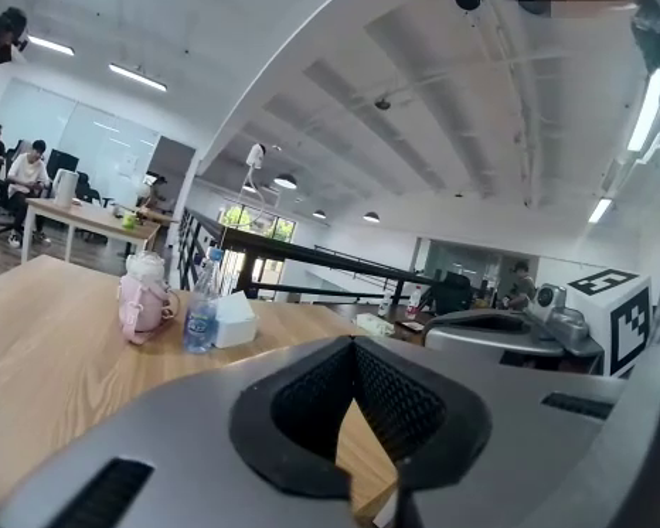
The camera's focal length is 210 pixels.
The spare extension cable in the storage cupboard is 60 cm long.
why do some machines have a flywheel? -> A flywheel stores rotational energy and smooths out changes in speed.
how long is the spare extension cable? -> The spare extension cable is 60 cm long.
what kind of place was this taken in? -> It's an open indoor workspace, like an office or lab, with desks and a high white ceiling.
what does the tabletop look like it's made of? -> It looks like light-coloured wood or a wood-effect laminate.
Along the viewing direction, how far away is the spot at (234, 320) in m? -> 0.51
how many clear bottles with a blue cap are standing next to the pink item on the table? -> There is one.
Compute the depth of the spot at pixel (438, 256) in camera coordinates. (Unit: m) -> 5.89
